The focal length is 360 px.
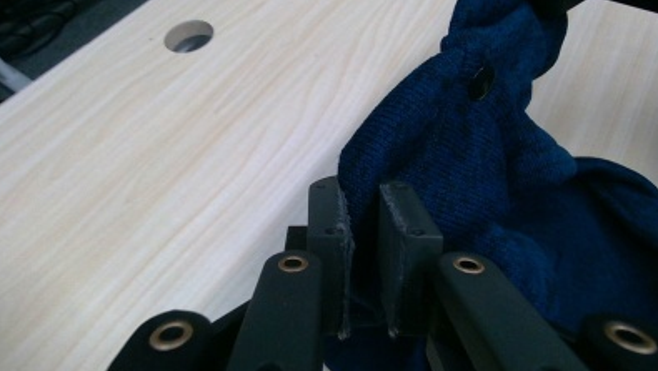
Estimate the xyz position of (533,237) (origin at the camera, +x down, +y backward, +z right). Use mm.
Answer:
(32, -226, 128)

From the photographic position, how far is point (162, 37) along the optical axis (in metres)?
0.361

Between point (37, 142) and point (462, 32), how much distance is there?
1.123ft

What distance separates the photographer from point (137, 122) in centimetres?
30.5

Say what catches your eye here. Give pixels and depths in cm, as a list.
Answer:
- blue knit (490, 177): 12.7 cm

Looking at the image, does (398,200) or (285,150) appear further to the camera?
(285,150)

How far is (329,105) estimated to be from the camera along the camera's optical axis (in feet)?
0.991

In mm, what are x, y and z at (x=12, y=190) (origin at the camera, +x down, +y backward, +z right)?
(4, -278, -247)

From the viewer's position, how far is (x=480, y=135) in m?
0.125

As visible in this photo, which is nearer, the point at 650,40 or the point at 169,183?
the point at 169,183

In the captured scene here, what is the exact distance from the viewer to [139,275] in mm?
237

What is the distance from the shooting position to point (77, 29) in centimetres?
146.0

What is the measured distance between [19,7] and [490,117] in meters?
2.119

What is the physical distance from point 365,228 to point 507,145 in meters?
0.081

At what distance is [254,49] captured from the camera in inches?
13.51

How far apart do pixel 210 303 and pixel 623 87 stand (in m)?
0.362

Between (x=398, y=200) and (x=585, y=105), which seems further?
(x=585, y=105)

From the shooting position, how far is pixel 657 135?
274mm
